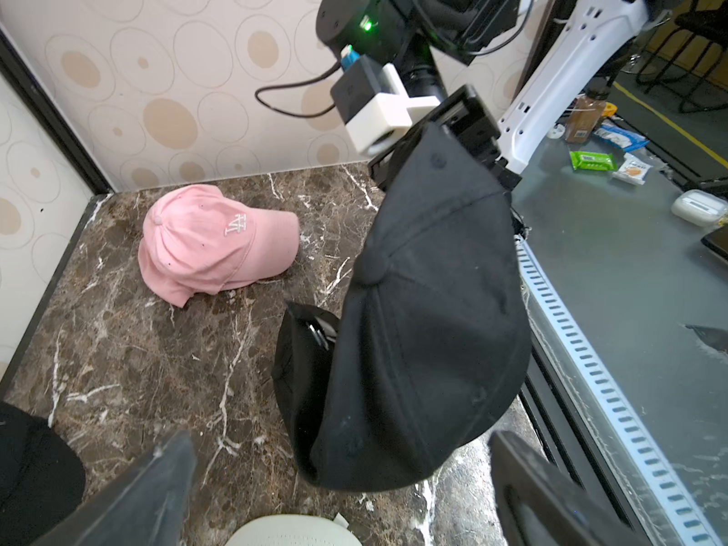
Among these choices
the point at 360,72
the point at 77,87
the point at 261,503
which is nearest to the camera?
the point at 360,72

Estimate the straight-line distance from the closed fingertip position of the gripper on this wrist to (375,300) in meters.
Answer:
0.057

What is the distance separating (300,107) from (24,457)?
27.23 inches

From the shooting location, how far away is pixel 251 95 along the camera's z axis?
0.624 m

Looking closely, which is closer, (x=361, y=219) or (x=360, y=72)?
(x=360, y=72)

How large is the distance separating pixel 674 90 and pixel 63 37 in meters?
3.649

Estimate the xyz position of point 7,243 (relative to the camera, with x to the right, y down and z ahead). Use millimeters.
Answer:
(-595, -46, 457)

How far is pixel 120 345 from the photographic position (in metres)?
0.437

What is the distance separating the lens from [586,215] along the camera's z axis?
2.041 ft

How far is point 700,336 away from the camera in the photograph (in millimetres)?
484

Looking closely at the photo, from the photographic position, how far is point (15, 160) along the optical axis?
488mm

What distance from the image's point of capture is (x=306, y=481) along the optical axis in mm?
355

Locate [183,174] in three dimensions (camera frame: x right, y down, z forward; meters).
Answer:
(-0.443, -0.226, 0.711)

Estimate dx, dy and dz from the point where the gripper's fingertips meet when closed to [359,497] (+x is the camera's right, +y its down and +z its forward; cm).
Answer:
(0.2, 18.8, 25.4)

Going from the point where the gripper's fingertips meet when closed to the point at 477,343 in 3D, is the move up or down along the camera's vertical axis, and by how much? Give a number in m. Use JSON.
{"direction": "up", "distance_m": 0.021}

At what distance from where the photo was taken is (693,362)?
18.12 inches

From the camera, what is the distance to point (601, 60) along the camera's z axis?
40.7 cm

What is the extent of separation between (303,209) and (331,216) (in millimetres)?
63

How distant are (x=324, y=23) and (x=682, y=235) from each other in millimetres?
707

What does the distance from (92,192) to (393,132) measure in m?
0.792

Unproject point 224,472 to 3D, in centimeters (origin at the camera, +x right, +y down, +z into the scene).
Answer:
(-16.9, 22.4, 35.4)

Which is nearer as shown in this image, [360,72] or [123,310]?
[360,72]

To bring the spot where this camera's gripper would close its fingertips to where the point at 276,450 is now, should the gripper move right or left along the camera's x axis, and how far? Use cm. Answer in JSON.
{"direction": "left", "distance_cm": 10.2}

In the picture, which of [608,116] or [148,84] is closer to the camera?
[148,84]

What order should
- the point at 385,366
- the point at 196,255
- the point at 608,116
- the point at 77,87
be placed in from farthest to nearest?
the point at 608,116, the point at 77,87, the point at 196,255, the point at 385,366

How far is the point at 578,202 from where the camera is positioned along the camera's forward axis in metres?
0.644

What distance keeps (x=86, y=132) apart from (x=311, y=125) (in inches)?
18.76
